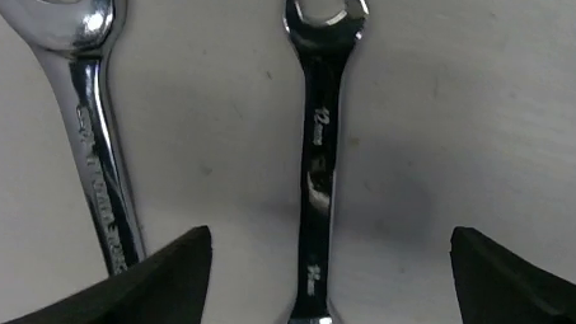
### Explaining to a person looking back at the camera: is the larger wrench @ (82,85) on their left or right relative to the smaller wrench @ (319,175)?
right

### Suppose the larger wrench @ (82,85) is pushed on its right side, camera view. Does it slide toward the smaller wrench @ (319,175)?
no

